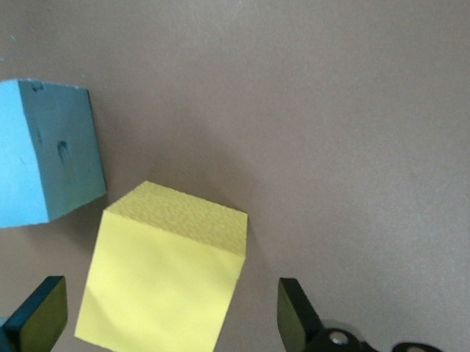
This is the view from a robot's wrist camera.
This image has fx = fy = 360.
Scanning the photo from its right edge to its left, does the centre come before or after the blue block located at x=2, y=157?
before
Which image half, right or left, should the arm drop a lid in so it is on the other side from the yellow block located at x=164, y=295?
right
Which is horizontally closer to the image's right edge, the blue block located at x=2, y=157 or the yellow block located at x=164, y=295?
the yellow block
